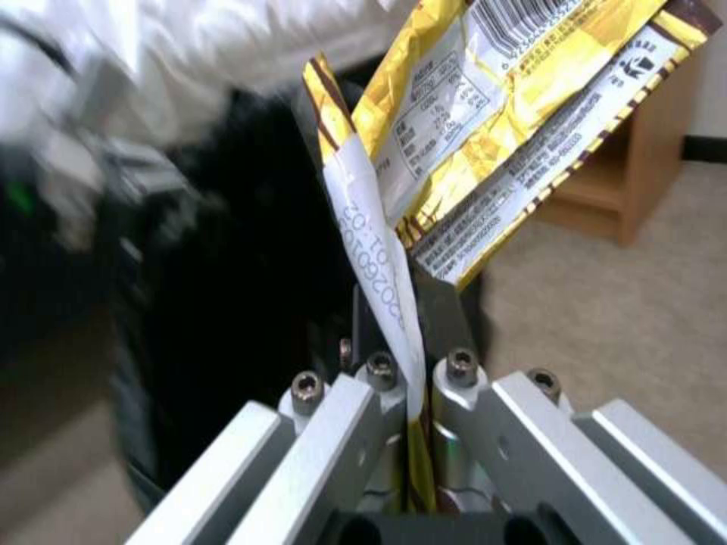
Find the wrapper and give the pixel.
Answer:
[470, 128]

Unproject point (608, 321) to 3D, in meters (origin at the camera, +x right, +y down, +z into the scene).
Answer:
(0.398, 0.059, 0.598)

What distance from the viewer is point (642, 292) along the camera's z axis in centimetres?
63.0

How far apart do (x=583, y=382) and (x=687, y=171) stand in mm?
659

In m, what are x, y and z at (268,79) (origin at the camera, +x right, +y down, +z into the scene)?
(-0.172, -0.259, 0.652)

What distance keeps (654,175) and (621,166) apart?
0.205 feet

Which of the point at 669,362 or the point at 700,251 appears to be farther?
the point at 700,251

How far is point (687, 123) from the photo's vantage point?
0.862m

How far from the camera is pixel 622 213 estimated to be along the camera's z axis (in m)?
0.714

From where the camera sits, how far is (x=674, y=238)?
71.9 centimetres

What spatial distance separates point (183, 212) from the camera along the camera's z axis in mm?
276

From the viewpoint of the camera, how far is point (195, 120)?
1.955 ft

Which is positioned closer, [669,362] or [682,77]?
[669,362]

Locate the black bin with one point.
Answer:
(243, 303)

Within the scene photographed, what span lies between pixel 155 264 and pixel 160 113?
1.166ft

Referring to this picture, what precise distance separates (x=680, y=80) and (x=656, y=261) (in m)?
0.308

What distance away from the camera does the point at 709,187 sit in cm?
81.8

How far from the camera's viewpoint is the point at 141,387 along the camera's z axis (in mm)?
259

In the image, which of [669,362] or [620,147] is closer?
[669,362]
